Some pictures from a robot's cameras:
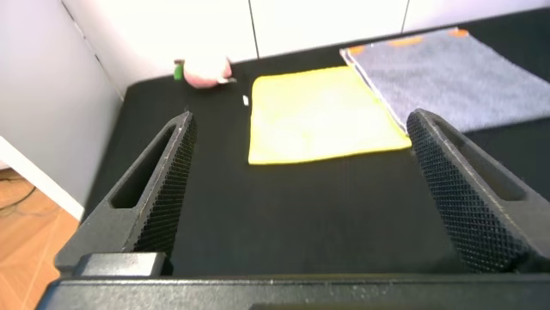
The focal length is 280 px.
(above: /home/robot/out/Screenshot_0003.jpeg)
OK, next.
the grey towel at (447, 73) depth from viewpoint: 24.6 in.
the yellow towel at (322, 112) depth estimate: 22.6 in.
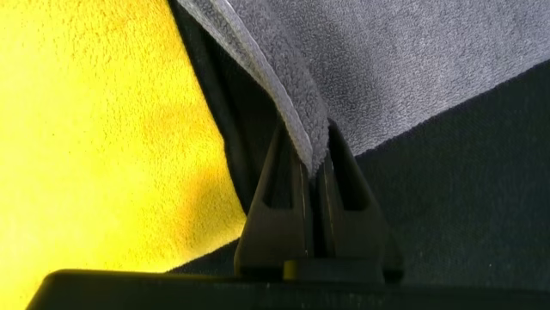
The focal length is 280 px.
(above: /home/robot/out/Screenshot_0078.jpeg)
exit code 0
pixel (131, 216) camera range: 4.2 in.
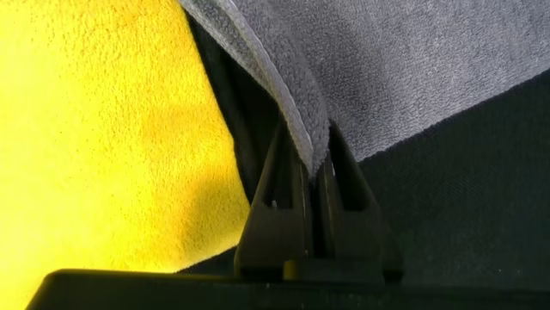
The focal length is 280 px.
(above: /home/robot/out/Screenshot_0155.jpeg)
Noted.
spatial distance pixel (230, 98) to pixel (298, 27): 1.7 in.
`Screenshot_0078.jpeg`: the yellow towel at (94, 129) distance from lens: 3.9 in.
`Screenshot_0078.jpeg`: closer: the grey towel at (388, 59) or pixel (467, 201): The grey towel at (388, 59).
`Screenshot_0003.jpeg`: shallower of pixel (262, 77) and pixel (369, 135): Pixel (369, 135).
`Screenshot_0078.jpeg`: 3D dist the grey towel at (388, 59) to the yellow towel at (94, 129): 5.1 in.
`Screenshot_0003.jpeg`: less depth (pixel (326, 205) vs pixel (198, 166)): Pixel (326, 205).
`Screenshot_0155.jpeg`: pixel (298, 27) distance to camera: 4.7 in.
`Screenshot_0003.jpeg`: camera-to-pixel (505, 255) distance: 2.9 in.
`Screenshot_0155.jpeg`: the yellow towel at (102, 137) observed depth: 3.8 in.
